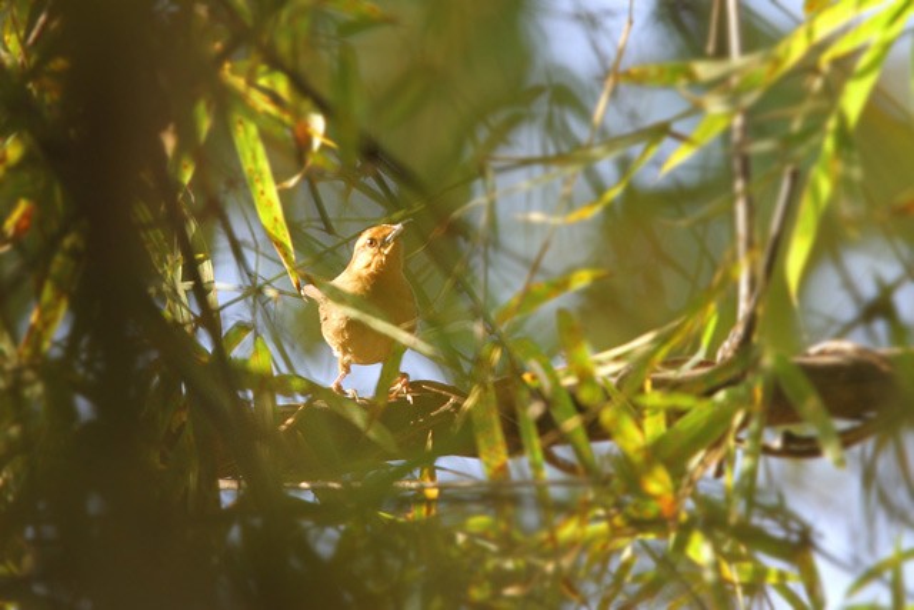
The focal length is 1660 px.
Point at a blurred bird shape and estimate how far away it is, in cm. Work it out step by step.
Position in the image: (376, 292)
Edges: (342, 393), (386, 225)
Size in pixels = sqrt((386 - 342)^2 + (393 - 225)^2) = 174 px
True size ≈ 10.8 cm
Distance = focal length * true size / size in pixels = 1660 * 10.8 / 174 = 103.0 cm
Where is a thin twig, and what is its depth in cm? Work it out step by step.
Position in the image: (767, 270)
Edges: (727, 360), (796, 167)
Size in pixels = sqrt((796 - 727)^2 + (360 - 167)^2) = 205 px
True size ≈ 9.7 cm
Distance = focal length * true size / size in pixels = 1660 * 9.7 / 205 = 78.5 cm
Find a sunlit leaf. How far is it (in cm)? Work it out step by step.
Position in the image: (263, 190)
Edges: (236, 112), (299, 290)
Size in pixels = sqrt((299 - 236)^2 + (290 - 112)^2) = 189 px
True size ≈ 9.2 cm
Distance = focal length * true size / size in pixels = 1660 * 9.2 / 189 = 80.8 cm
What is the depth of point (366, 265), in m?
1.053
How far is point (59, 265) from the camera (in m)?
0.645
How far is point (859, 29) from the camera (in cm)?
74.9
